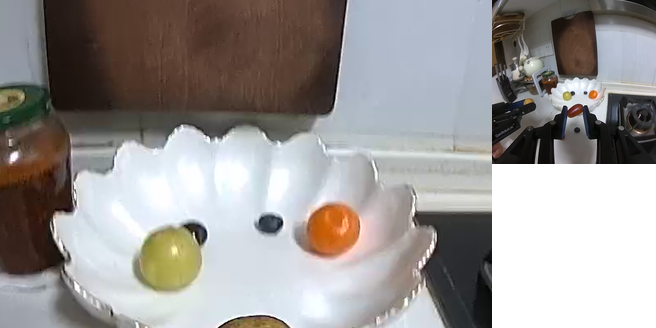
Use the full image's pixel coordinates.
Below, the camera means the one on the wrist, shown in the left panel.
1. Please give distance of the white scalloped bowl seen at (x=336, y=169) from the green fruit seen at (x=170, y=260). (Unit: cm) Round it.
Straight-line distance, the white scalloped bowl seen at (x=336, y=169) to the green fruit seen at (x=170, y=260): 19 cm.
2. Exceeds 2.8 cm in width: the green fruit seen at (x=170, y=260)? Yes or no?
yes
